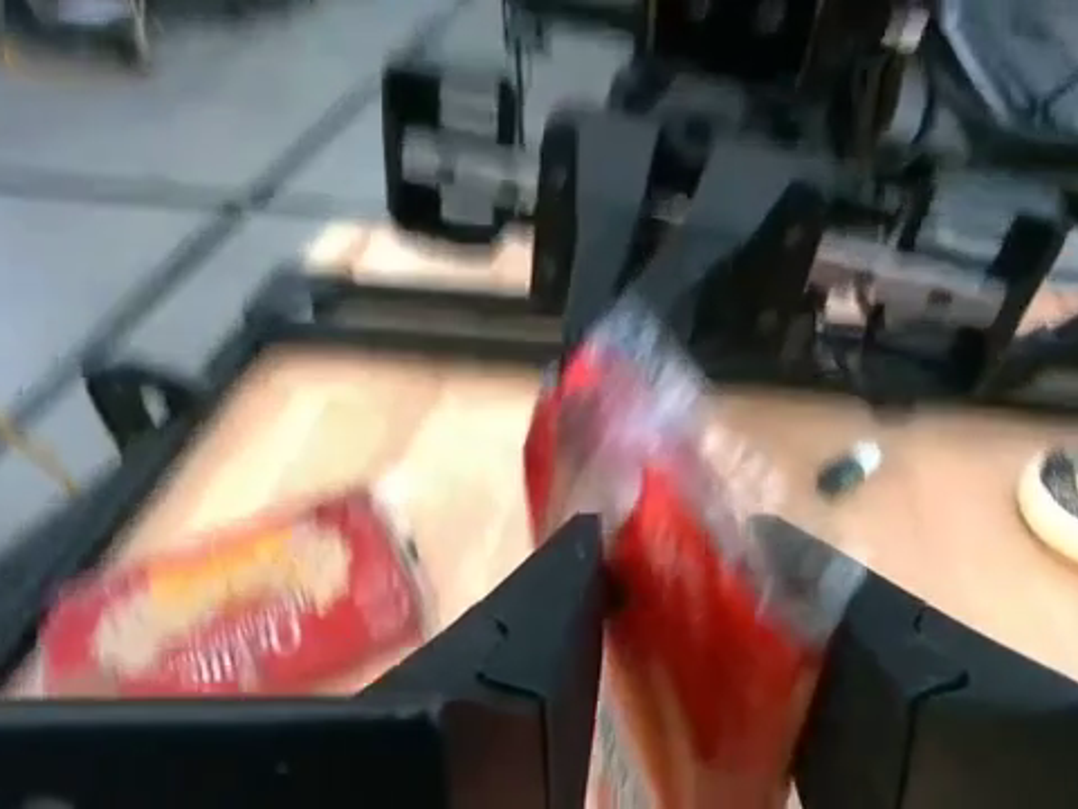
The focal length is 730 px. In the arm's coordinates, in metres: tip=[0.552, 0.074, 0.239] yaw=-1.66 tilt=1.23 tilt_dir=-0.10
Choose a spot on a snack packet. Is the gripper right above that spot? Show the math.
Snack packet: pixel (728, 603)
Where the gripper would land: (671, 539)
Error right in the picture ≈ 0.004 m
Error up in the picture ≈ -0.024 m
Picture right, in the arm's axes = (cos(yaw), sin(yaw)) = (cos(-1.66), sin(-1.66)) = (-0.089, -0.996)
Picture up, in the arm's axes = (-sin(yaw), cos(yaw)) = (0.996, -0.089)
Move = error right × picture right + error up × picture up = 0.004 × (-0.089, -0.996) + (-0.024) × (0.996, -0.089) = (-0.024, -0.002) m
New position = tip + move = (0.552, 0.074) + (-0.024, -0.002) = (0.528, 0.072) m
Length of the move = √((-0.024)² + (-0.002)²) = 0.024 m
Lined up (within 0.02 m)? 0.024 ≥ 0.02, so no
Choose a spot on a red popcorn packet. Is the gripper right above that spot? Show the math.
Red popcorn packet: pixel (250, 614)
Where the gripper would land: (671, 539)
Error right in the picture ≈ -0.169 m
Error up in the picture ≈ 0.124 m (measured parallel to the ground, though from here the point appears below the landing spot)
Picture right, in the arm's axes = (cos(yaw), sin(yaw)) = (cos(-1.66), sin(-1.66)) = (-0.089, -0.996)
Picture up, in the arm's axes = (-sin(yaw), cos(yaw)) = (0.996, -0.089)
Move = error right × picture right + error up × picture up = -0.169 × (-0.089, -0.996) + 0.124 × (0.996, -0.089) = (0.139, 0.157) m
New position = tip + move = (0.552, 0.074) + (0.139, 0.157) = (0.691, 0.231) m
Length of the move = √(0.139² + 0.157²) = 0.210 m
Lined up (within 0.02 m)? 0.210 ≥ 0.02, so no
